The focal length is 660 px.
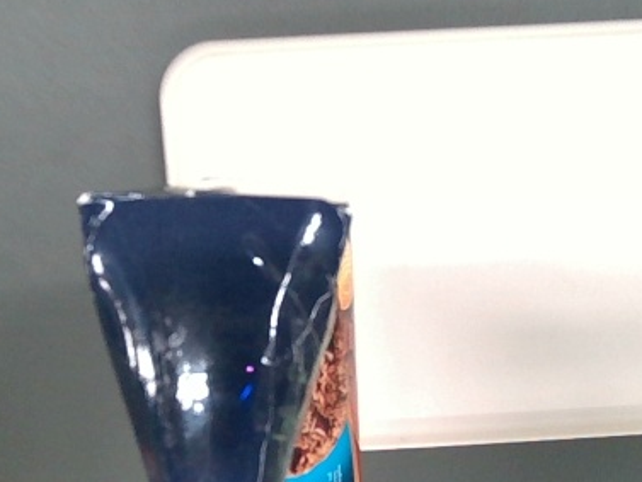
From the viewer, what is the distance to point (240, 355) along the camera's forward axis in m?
0.098

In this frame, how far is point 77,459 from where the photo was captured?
0.352 m

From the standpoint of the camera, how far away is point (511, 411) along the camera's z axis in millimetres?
370

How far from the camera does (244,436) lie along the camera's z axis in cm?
9.6

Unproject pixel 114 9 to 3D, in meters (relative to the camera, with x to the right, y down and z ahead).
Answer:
(-0.098, -0.109, 0.319)

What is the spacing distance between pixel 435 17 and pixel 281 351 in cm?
26.7

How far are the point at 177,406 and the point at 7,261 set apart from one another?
10.93 inches

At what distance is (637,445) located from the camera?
0.380 meters

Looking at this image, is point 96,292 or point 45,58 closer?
point 96,292

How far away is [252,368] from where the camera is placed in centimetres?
9.8

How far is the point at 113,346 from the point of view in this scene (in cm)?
9.9

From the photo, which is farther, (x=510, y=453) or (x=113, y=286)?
(x=510, y=453)

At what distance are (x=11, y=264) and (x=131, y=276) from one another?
0.883ft

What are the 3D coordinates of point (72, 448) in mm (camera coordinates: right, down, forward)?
(-138, 115, 352)

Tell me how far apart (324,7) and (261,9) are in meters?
0.030

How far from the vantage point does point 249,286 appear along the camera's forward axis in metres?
0.101

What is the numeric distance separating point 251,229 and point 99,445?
11.60 inches

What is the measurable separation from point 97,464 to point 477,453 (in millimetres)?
216

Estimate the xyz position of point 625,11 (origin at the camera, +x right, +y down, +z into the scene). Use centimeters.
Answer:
(14.7, -11.0, 33.5)

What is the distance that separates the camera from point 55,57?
1.049ft

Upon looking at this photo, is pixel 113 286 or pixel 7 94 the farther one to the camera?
pixel 7 94
